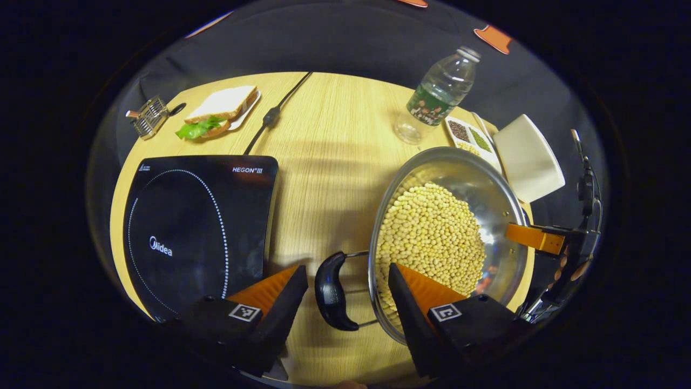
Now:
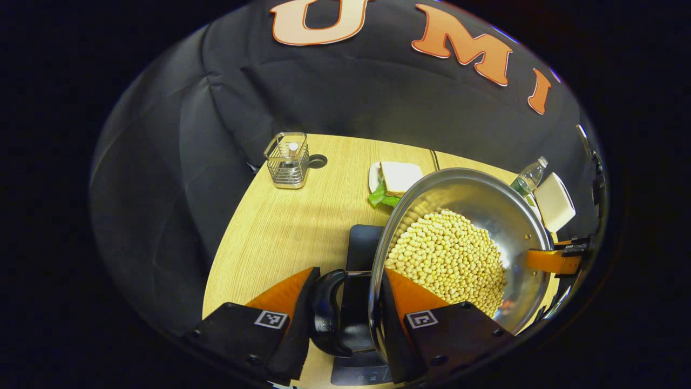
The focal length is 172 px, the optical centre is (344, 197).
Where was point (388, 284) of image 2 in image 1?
on the gripper
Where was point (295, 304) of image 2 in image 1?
on the gripper
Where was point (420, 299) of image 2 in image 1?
on the gripper
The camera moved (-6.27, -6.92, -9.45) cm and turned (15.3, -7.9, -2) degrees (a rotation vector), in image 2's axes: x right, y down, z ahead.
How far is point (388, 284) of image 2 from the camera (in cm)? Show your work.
In image 1: it moves with the camera, so can't triangulate
Estimated depth ≈ 10.7 cm
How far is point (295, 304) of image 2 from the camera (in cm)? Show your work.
In image 1: it moves with the camera, so can't triangulate
Estimated depth ≈ 8.3 cm
